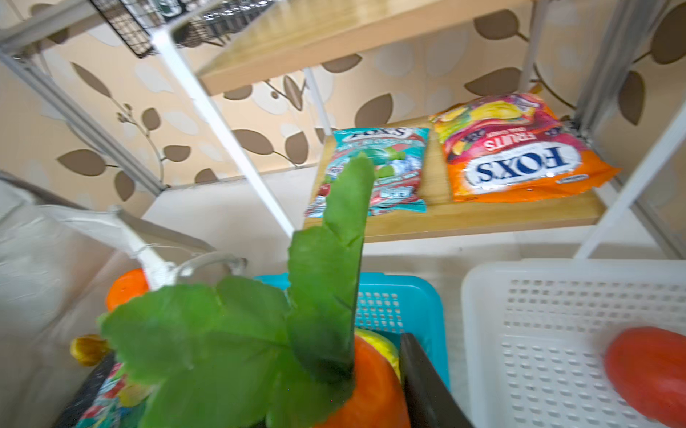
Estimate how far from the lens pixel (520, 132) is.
0.235 meters
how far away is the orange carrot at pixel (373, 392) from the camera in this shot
0.074 meters
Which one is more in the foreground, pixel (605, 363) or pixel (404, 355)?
pixel (404, 355)
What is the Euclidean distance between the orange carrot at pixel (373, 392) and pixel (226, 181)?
0.771 meters
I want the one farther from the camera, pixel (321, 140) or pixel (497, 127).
pixel (321, 140)
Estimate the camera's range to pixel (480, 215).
0.228 meters
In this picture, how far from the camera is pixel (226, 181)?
0.745 meters
